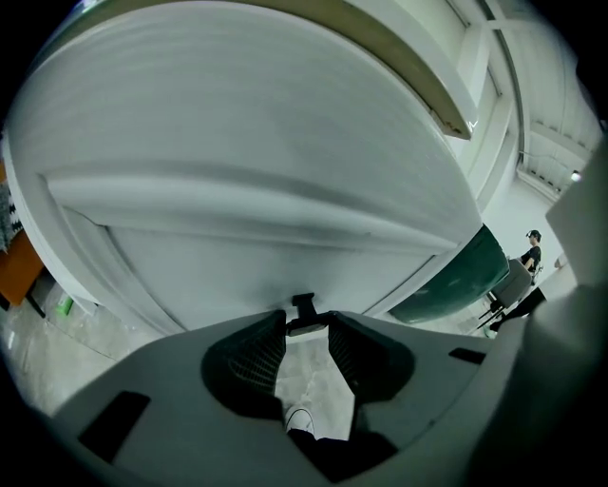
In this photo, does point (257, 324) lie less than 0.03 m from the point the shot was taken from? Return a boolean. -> False
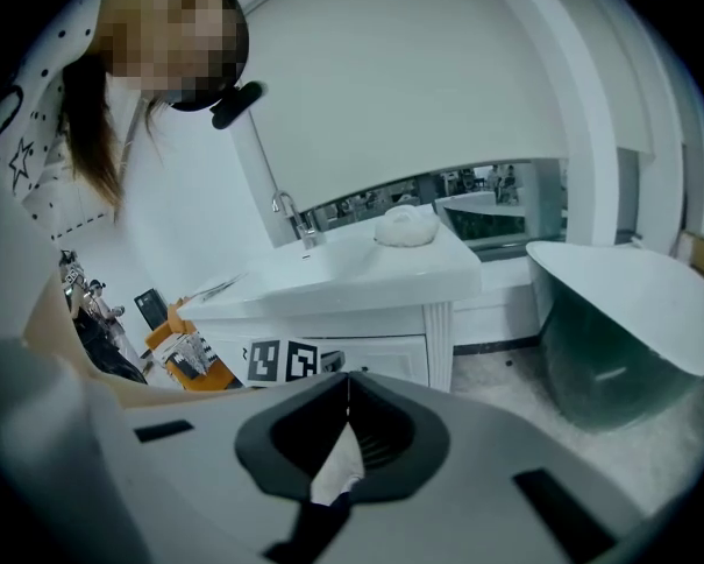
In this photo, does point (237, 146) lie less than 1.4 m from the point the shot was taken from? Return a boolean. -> True
